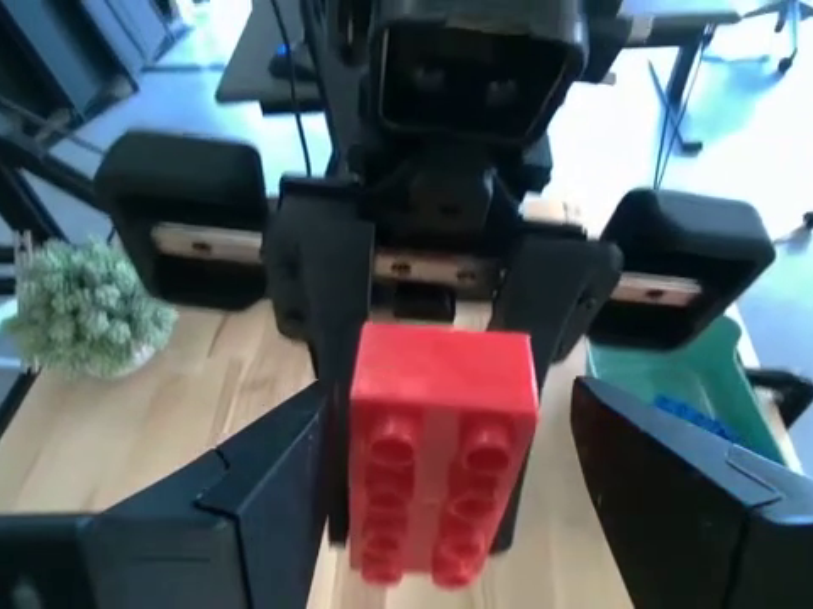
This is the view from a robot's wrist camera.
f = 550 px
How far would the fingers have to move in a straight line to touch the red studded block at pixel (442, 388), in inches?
0.9 in
